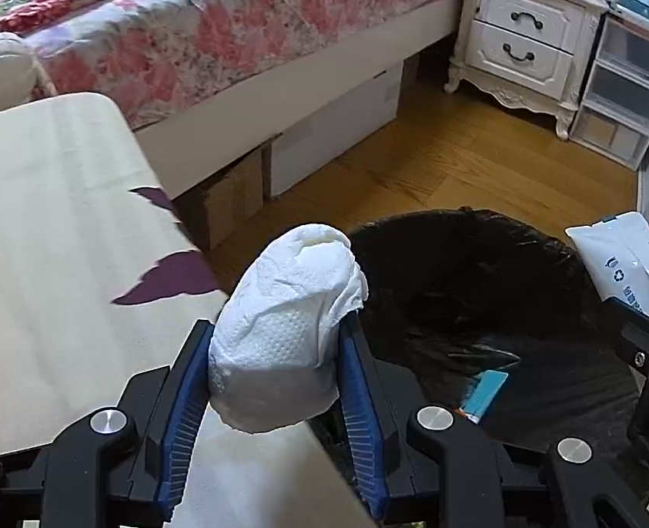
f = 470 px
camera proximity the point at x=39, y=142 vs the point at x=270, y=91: point at x=39, y=142
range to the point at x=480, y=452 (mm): 73
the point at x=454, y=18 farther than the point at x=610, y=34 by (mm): 296
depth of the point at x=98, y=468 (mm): 65
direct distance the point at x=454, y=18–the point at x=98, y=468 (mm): 1910
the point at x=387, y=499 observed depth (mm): 69
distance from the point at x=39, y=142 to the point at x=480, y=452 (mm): 310
